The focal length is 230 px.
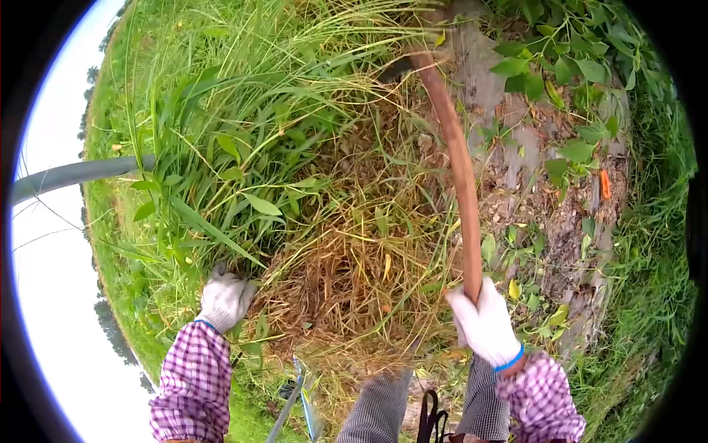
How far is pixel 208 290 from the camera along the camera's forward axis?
1.128 feet

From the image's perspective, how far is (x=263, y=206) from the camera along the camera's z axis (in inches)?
12.28

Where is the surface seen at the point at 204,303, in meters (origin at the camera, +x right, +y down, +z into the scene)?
(-0.279, 0.133, 0.328)

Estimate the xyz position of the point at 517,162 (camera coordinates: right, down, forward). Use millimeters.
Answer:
(461, -194, 517)

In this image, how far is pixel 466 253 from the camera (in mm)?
263

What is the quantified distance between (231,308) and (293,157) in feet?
0.94

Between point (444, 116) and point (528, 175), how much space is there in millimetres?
459

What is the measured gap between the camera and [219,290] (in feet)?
1.12

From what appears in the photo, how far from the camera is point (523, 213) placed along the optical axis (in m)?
0.56

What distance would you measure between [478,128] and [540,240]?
392 millimetres

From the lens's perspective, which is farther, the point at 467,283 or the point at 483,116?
the point at 483,116

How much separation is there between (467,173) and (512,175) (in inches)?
16.81

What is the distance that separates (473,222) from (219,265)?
1.463 ft

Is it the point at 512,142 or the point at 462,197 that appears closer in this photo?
the point at 462,197

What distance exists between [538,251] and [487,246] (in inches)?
7.46

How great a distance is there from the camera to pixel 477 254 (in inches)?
10.13

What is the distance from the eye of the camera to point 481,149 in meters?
0.55

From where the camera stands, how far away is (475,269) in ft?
0.84

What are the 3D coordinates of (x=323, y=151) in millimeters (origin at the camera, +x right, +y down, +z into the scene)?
(-109, -250, 689)

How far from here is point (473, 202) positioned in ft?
0.84
